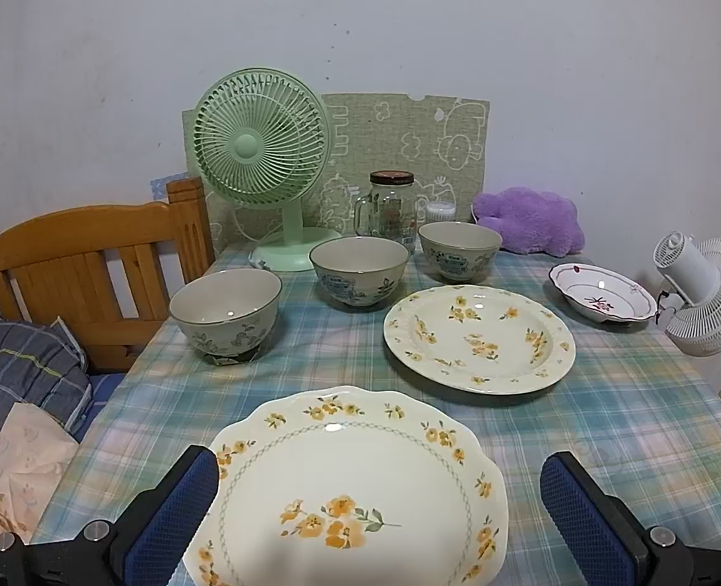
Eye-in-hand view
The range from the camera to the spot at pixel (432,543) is two hundred three millimetres.
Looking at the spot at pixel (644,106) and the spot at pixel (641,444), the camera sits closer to the spot at pixel (641,444).
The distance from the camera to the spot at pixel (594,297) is five hundred ten millimetres.
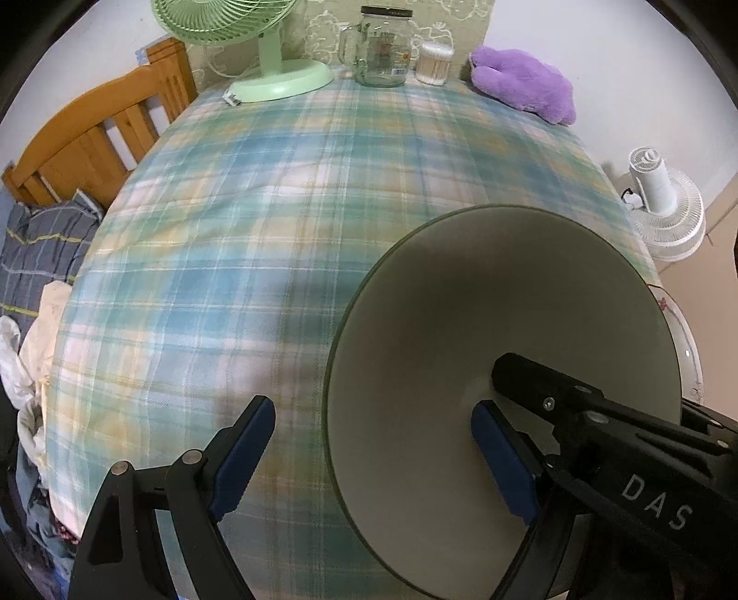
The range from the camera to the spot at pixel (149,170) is two hundred twenty-one millimetres.
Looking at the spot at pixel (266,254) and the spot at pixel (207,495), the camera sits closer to the spot at pixel (207,495).
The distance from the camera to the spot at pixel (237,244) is one hundred eighty-eight millimetres.
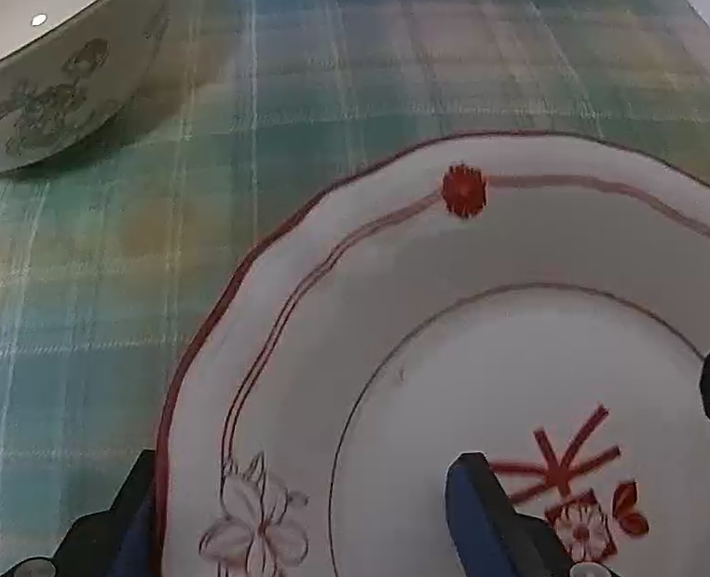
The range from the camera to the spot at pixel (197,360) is one hundred six millimetres.
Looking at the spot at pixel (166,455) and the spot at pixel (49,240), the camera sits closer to the spot at pixel (166,455).
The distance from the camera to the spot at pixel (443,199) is one hundred twenty-three millimetres.
